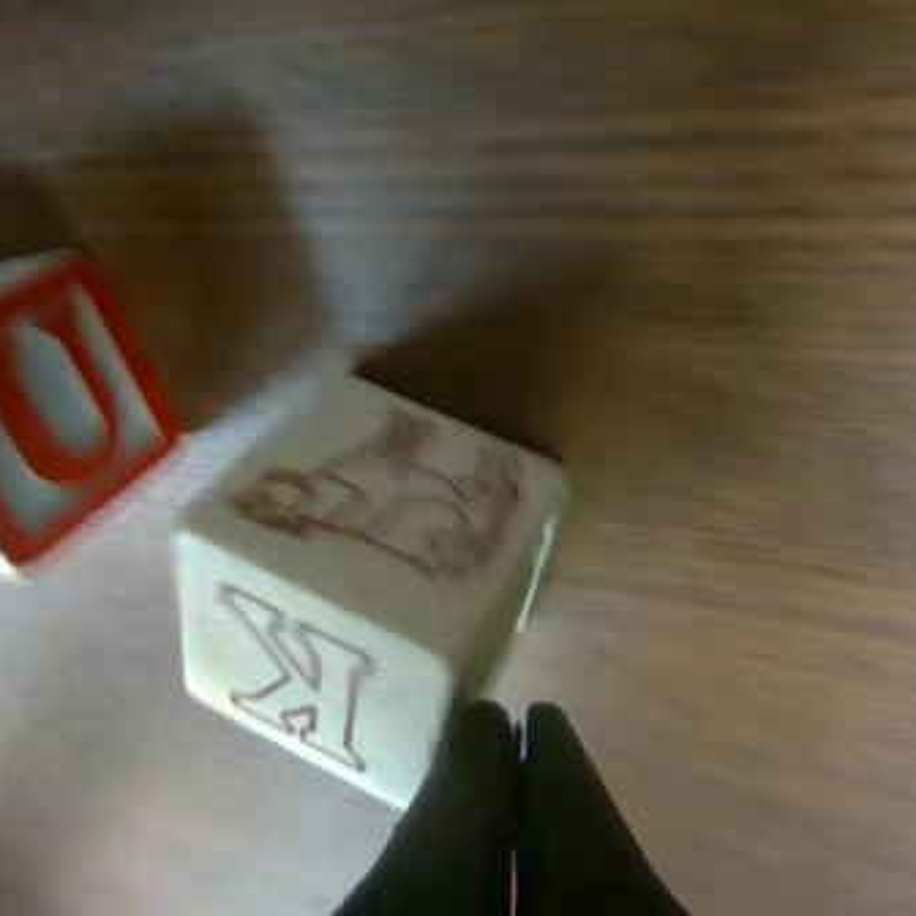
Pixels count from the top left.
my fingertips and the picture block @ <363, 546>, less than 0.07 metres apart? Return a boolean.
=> True
